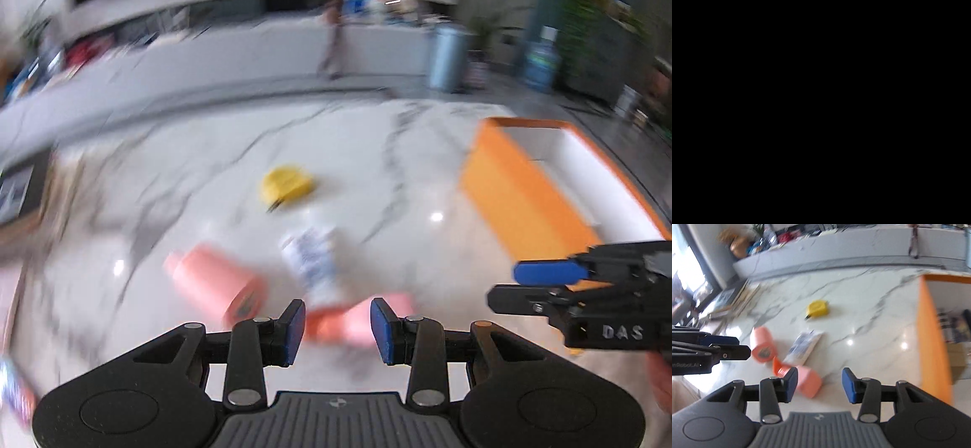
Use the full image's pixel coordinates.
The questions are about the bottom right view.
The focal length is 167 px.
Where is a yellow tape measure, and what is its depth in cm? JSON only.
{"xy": [817, 308], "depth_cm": 42.7}
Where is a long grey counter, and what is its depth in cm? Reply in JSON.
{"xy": [845, 248], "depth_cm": 162.5}
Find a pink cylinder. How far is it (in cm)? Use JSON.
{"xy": [761, 347], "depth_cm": 34.5}
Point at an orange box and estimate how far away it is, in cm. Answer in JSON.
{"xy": [932, 337], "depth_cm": 18.7}
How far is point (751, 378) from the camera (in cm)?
34.9
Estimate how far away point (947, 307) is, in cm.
26.4
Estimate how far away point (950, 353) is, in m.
0.187
